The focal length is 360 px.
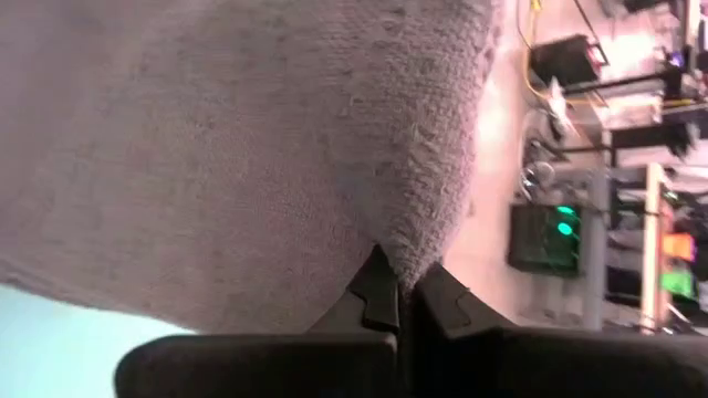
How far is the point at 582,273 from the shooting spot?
235.9cm

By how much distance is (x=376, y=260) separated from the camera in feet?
0.299

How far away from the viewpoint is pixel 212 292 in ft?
0.470

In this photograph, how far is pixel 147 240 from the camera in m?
0.156

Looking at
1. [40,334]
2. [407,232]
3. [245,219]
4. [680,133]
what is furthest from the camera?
[680,133]

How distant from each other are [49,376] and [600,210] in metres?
2.905

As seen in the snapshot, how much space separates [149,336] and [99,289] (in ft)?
0.520

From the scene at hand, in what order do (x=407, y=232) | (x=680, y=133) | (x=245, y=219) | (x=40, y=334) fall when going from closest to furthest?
1. (x=407, y=232)
2. (x=245, y=219)
3. (x=40, y=334)
4. (x=680, y=133)

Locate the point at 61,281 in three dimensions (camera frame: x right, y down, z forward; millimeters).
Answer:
(-135, 37, 162)

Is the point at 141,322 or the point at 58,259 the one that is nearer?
the point at 58,259

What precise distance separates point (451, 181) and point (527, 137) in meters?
3.092

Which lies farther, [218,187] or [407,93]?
[218,187]

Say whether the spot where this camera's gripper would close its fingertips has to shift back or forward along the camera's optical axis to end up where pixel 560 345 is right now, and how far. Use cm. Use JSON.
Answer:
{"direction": "back", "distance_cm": 7.4}

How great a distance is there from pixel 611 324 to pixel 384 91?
9.999 feet

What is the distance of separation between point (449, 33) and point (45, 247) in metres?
0.196

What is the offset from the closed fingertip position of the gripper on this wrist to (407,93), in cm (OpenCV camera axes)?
(0.4, -5.0, -0.4)

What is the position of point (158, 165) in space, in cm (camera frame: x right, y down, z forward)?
(-8.9, -1.6, 16.0)

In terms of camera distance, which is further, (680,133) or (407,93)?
(680,133)

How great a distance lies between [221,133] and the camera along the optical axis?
0.153m

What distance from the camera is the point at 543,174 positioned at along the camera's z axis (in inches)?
111.00

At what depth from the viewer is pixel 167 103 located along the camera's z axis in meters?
0.162

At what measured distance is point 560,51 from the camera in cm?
282.8

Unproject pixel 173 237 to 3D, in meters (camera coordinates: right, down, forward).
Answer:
(-0.079, 0.016, 0.153)

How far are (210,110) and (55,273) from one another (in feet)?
0.342

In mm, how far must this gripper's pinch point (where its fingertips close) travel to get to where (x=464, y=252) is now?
2243

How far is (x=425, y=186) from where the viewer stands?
99mm

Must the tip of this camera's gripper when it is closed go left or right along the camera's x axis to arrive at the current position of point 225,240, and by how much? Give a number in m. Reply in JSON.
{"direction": "left", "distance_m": 0.065}
